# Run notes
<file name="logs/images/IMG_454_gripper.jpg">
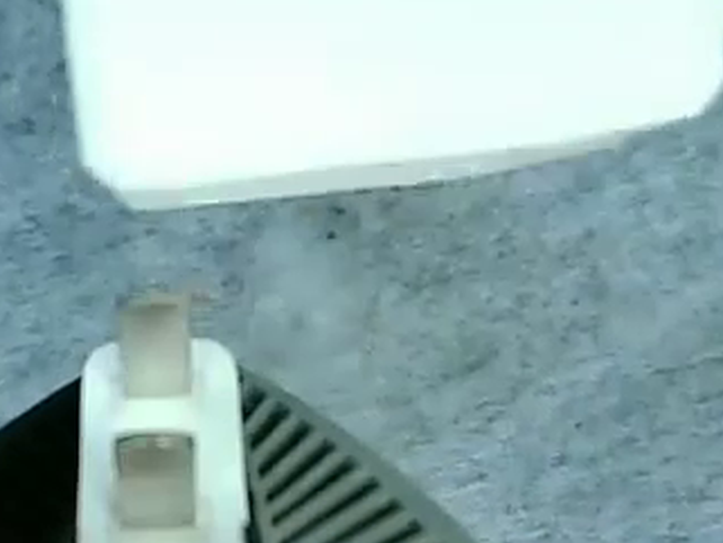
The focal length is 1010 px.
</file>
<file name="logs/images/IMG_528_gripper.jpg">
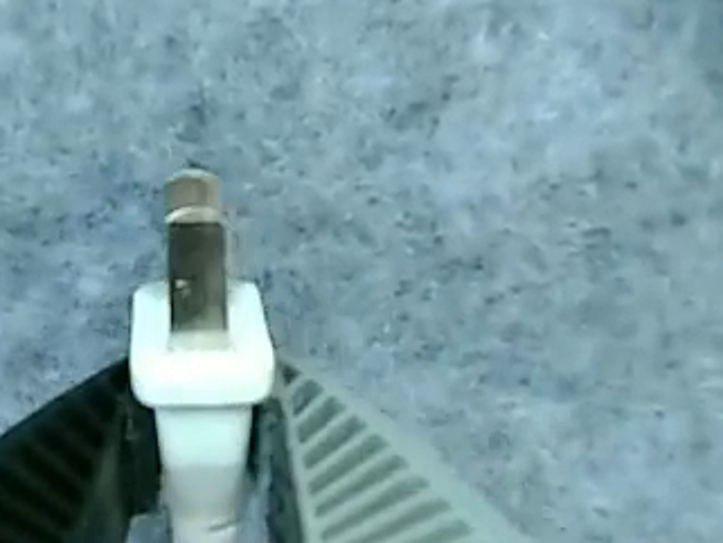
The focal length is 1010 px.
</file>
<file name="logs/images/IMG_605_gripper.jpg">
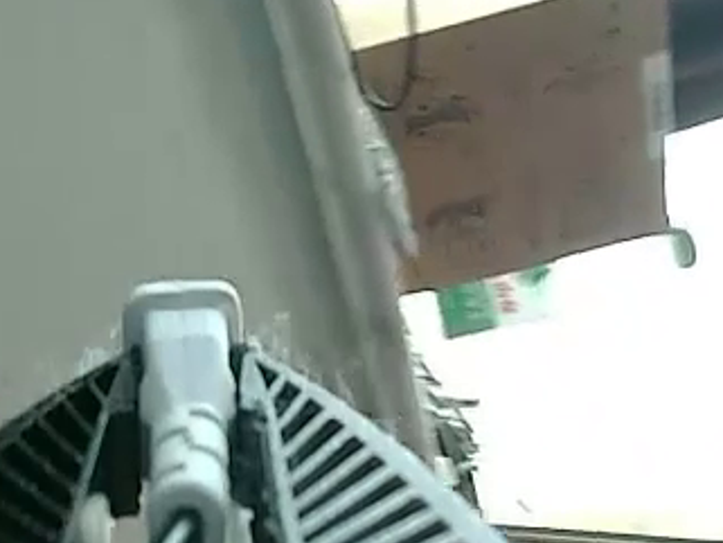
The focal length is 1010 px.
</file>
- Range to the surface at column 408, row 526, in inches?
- 3.9 inches
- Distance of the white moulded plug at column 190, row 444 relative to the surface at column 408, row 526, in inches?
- 1.2 inches
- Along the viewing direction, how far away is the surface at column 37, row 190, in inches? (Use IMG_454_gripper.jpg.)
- 4.4 inches
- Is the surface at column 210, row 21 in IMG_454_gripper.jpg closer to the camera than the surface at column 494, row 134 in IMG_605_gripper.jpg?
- yep
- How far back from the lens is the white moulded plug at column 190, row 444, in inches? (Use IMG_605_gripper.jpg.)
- 4.6 inches
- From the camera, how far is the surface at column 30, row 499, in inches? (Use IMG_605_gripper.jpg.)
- 3.9 inches
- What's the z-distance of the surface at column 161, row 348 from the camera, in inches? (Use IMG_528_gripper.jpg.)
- 4.1 inches
